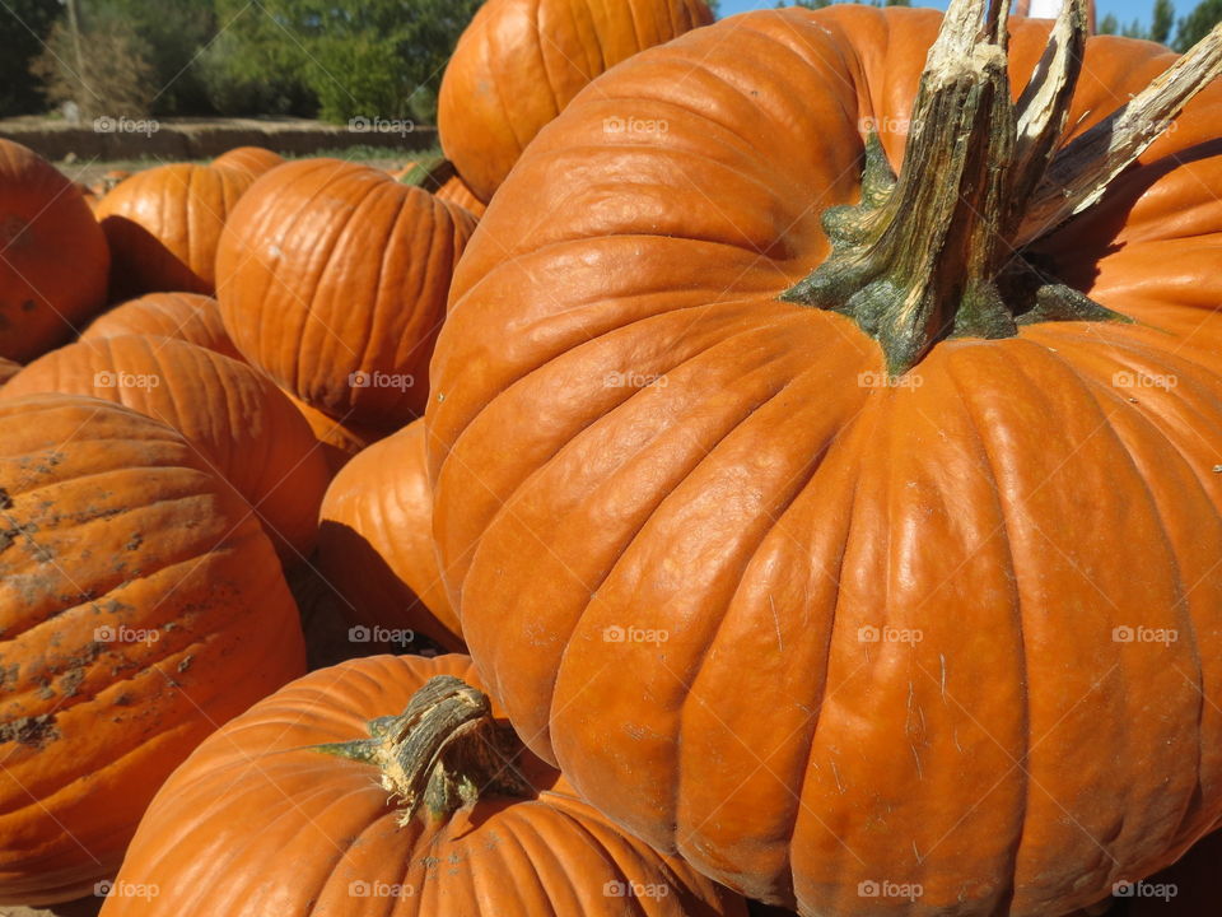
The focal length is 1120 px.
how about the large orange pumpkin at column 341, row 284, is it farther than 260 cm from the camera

no

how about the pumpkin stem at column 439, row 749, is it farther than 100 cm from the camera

no

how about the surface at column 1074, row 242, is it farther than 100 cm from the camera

no

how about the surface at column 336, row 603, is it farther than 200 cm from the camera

no

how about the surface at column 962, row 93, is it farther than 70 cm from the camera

no

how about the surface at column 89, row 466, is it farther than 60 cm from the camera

yes

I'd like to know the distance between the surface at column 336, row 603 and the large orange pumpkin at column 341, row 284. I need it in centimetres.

31.3

